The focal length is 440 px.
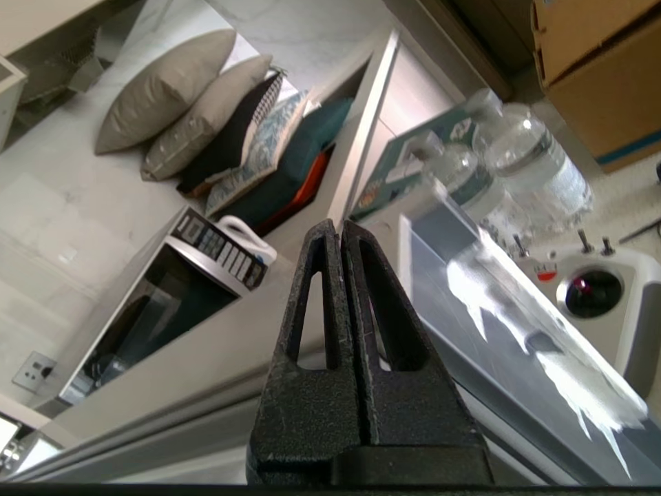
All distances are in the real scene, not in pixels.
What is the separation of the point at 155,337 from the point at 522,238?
0.696 m

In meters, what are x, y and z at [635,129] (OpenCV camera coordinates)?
(0.326, -0.127, 0.495)

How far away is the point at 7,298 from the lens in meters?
1.117

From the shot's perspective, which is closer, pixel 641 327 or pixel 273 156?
pixel 641 327

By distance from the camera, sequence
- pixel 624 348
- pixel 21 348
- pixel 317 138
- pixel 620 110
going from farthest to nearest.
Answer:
pixel 317 138 > pixel 21 348 > pixel 620 110 > pixel 624 348

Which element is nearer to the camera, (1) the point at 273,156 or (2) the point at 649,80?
(2) the point at 649,80

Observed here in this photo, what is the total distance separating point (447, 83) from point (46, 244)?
205.7 centimetres

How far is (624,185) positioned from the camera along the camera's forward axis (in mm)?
522

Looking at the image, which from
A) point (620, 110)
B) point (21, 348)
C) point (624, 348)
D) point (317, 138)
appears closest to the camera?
point (624, 348)

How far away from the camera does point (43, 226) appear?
1.253 m

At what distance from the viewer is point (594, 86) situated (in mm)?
473

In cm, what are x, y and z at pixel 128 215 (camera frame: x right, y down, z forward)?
(-68.8, -11.1, 146.6)

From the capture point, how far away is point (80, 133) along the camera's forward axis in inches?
57.42

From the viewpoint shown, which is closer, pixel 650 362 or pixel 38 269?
pixel 650 362

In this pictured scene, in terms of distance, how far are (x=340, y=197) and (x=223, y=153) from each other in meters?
0.471

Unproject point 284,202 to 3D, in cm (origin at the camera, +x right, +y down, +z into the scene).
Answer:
(-15.1, -14.7, 142.0)

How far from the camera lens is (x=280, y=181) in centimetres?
139.9

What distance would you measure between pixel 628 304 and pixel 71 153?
1.546 metres

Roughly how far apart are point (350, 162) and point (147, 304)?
732 mm

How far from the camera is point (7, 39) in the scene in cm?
100.8

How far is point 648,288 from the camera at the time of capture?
37.2 cm

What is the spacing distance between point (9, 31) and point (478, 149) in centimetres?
115.0

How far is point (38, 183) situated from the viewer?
1291 millimetres
